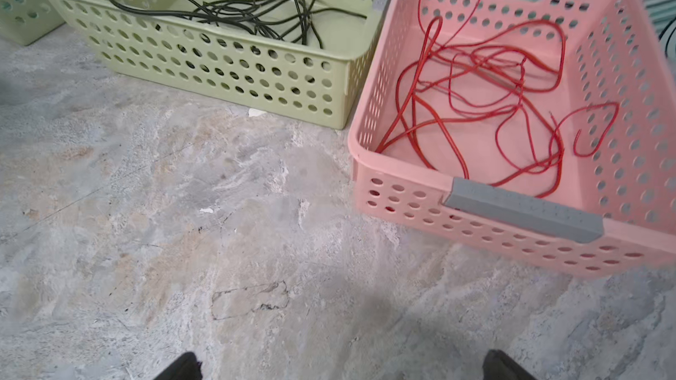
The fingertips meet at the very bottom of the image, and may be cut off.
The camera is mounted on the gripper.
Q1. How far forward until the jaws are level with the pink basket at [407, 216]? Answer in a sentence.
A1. Counting only the direction the gripper points, the pink basket at [407, 216] is ahead of the jaw tips by 13.9 cm.

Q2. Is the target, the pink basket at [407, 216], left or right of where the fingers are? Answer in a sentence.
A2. To center on the pink basket at [407, 216], the arm must translate right.

